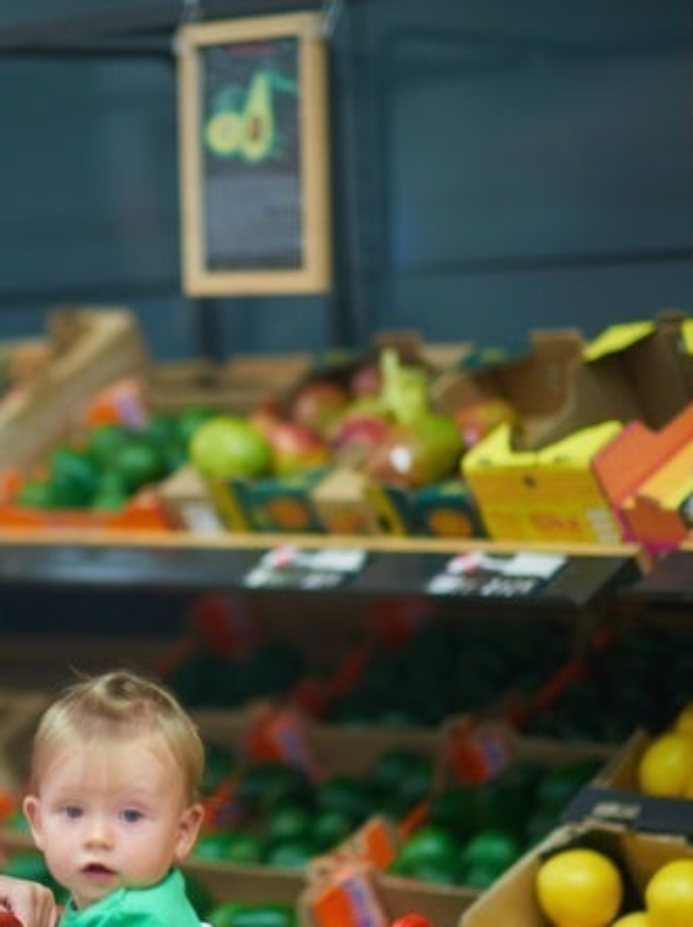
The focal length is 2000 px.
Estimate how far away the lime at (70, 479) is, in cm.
455.9
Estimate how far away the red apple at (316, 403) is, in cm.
447.7
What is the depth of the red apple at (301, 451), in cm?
427.7
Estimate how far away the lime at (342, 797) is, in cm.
409.4
